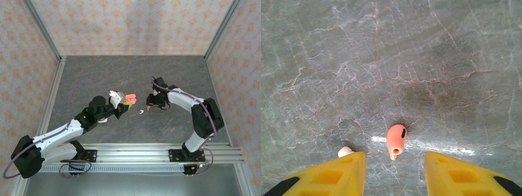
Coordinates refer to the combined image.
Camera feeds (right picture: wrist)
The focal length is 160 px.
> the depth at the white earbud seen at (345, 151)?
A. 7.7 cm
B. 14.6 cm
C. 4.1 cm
B
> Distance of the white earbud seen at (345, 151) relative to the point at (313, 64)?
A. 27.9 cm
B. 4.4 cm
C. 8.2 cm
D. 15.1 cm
C
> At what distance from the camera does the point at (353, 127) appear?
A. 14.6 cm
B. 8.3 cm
A
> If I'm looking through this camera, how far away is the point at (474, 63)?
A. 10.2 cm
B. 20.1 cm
A
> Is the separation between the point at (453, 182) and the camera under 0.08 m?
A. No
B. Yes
B
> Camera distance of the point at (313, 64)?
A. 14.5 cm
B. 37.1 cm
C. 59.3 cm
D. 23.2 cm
A
